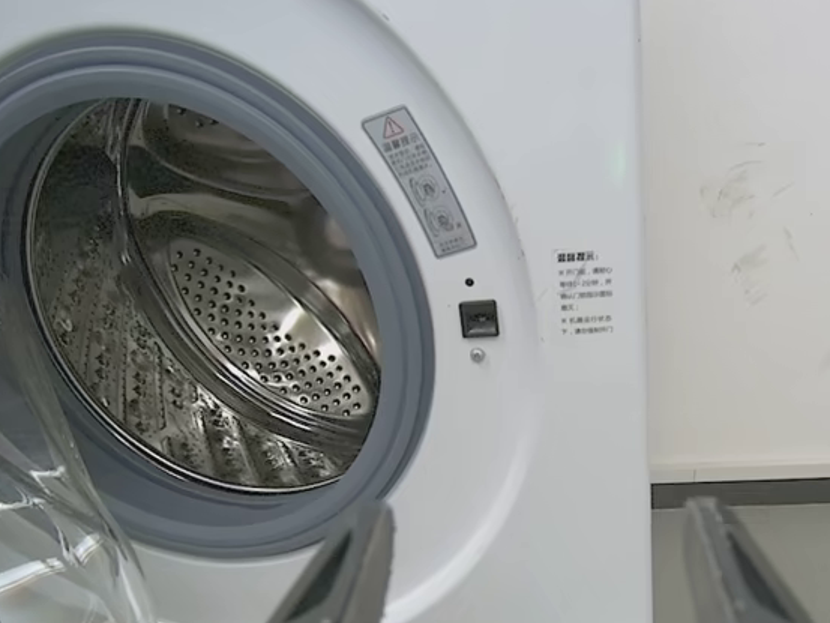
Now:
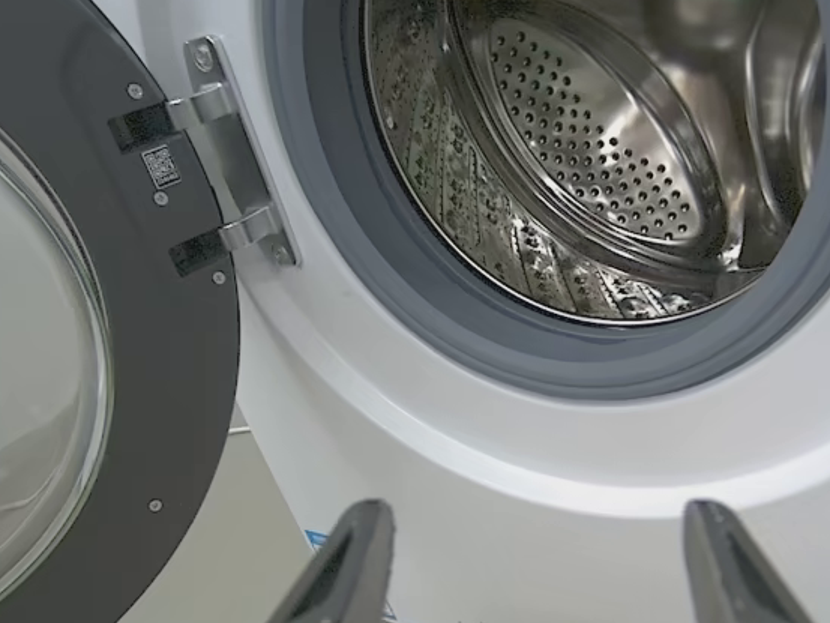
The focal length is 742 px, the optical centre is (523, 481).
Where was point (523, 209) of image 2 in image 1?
[211, 394]
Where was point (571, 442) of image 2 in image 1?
[237, 595]
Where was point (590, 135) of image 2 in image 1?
[267, 332]
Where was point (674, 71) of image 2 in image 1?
[328, 285]
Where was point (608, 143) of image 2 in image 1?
[283, 338]
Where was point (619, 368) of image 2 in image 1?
[267, 527]
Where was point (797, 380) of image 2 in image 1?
[405, 524]
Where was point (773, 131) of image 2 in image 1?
hidden
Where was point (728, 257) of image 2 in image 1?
hidden
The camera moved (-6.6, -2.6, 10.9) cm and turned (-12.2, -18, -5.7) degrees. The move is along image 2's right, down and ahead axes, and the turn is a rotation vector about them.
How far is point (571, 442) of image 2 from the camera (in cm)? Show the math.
Match in image 1: (237, 595)
Lens distortion: small
Corrected for the turn = (237, 595) rotated by (12.2, 18, 5.7) degrees = (483, 417)
Disparity in x = 483 - 571 = -88 px
Pixels from centre = 483 - 523 = -40 px
Depth = (focal length * move right - pixels from centre * move ahead) / disparity = (742 * (-6.6) - (-40) * 10.9) / (-88) = (-4897.2 - (-436)) / (-88) = -4461.2 / (-88) = 50.7 cm
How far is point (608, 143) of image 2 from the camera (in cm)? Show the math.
Match in image 1: (283, 338)
Lens distortion: small
Corrected for the turn = (283, 338) rotated by (12.2, 18, 5.7) degrees = (540, 162)
Disparity in x = 540 - 608 = -68 px
Pixels from centre = 540 - 523 = 17 px
Depth = (focal length * move right - pixels from centre * move ahead) / disparity = (742 * (-6.6) - 17 * 10.9) / (-68) = (-4897.2 - 185.3) / (-68) = -5082.5 / (-68) = 74.7 cm
